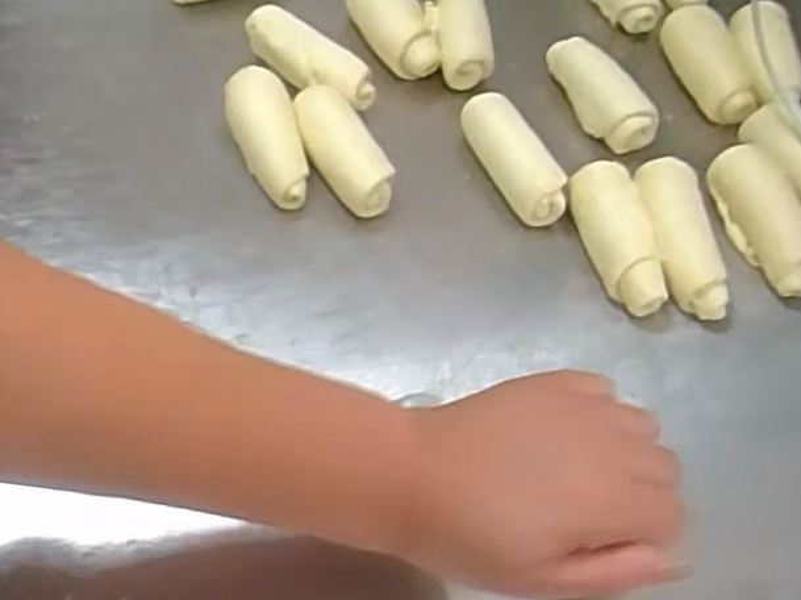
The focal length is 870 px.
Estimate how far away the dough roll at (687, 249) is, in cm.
49.9
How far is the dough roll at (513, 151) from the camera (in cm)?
52.2
